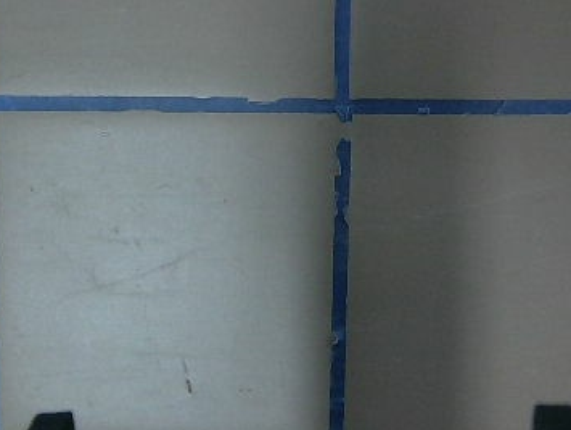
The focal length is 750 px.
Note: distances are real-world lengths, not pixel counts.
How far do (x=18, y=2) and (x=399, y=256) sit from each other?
30.6 cm

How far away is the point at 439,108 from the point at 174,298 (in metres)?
0.220

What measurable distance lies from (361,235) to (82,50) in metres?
0.224

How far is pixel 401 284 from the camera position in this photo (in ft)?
1.699

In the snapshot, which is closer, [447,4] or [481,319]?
[447,4]

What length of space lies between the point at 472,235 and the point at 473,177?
3.9 centimetres

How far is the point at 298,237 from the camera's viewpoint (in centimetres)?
51.0

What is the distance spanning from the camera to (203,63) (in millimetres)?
486

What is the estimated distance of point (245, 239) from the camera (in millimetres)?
509

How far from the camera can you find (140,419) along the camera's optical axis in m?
0.530

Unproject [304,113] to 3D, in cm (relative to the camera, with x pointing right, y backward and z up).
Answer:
(1.3, -49.5, 6.8)

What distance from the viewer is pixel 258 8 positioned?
1.578 ft

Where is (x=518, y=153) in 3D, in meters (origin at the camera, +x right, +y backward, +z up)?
(0.155, -0.504, 0.041)

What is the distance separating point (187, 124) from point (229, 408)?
0.199m

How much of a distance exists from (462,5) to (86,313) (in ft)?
1.071

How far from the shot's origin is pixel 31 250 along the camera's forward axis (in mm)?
506

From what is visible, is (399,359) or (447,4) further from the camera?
(399,359)

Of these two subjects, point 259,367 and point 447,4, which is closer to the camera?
point 447,4

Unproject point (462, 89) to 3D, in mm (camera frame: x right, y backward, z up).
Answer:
(117, -495, 83)

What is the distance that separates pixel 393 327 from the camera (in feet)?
1.717

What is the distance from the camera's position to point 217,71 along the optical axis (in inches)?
19.20
